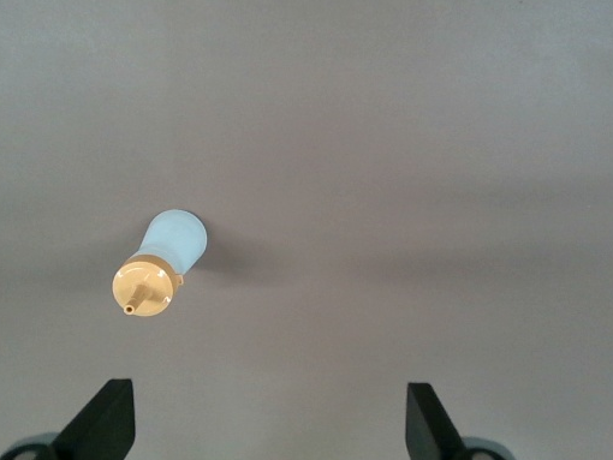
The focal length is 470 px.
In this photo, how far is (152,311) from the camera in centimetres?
41.6

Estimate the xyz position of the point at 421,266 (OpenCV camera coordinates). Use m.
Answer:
(0.143, 0.045, 0.579)

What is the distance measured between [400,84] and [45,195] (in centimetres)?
43.0

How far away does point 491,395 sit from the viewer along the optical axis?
0.638m

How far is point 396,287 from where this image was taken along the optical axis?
1.926ft

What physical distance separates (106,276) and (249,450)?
31.4cm

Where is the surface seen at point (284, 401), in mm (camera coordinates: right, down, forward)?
(-30, 233, 631)

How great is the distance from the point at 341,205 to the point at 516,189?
0.210m

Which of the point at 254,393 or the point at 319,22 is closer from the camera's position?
the point at 319,22

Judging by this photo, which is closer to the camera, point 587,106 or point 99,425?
point 99,425

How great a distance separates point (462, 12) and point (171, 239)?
0.392 meters

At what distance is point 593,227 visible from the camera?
572mm

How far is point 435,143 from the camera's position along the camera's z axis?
536 millimetres

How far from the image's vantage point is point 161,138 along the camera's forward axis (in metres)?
0.526

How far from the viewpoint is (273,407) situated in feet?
2.079

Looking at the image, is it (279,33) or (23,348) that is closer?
(279,33)

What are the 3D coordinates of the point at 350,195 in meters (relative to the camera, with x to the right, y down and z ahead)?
(0.052, -0.041, 0.550)

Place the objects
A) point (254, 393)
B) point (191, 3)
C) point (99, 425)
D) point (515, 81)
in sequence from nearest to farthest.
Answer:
1. point (99, 425)
2. point (191, 3)
3. point (515, 81)
4. point (254, 393)

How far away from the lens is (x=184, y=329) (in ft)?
1.955

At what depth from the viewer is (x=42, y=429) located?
2.076 feet

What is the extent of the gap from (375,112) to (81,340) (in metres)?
0.465

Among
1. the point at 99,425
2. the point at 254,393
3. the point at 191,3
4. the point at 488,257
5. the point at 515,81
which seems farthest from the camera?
the point at 254,393

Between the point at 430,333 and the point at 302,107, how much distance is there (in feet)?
1.086
